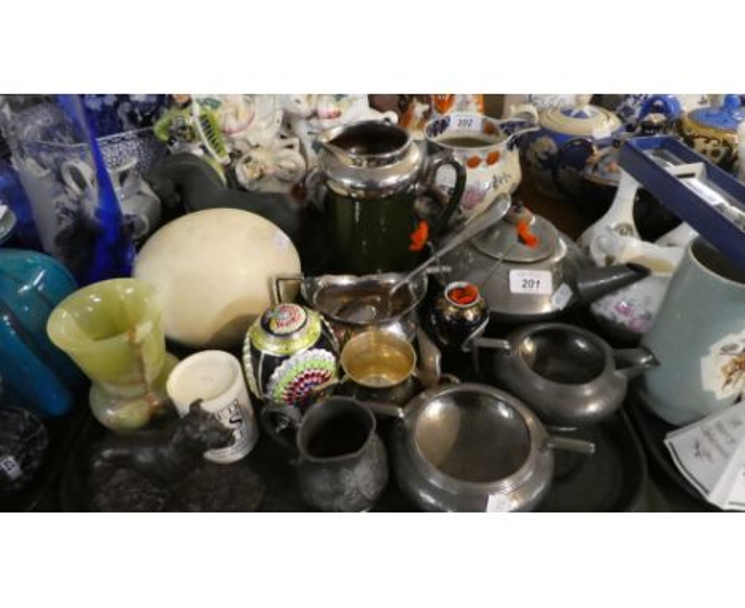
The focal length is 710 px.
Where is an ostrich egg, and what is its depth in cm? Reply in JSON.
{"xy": [215, 274], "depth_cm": 64.7}
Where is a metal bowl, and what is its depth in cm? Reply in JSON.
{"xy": [473, 451], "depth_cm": 58.4}
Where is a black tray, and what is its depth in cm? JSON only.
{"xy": [565, 492], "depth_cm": 58.6}
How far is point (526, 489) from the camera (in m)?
0.524
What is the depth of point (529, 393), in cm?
59.1
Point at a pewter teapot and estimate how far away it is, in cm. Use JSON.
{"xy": [532, 269], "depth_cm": 66.7}
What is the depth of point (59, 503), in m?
0.576
